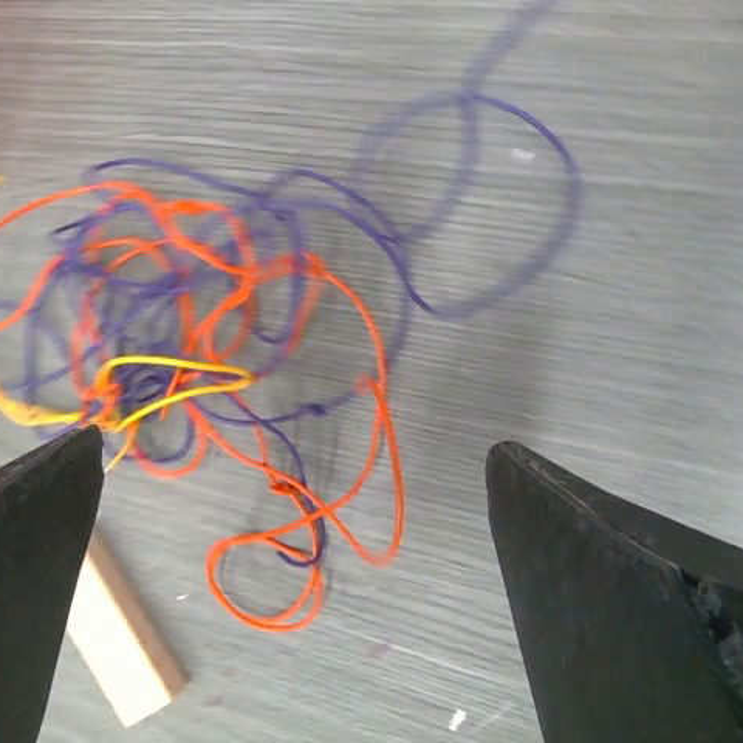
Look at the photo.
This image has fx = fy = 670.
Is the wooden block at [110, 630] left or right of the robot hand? left
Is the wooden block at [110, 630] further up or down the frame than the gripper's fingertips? down
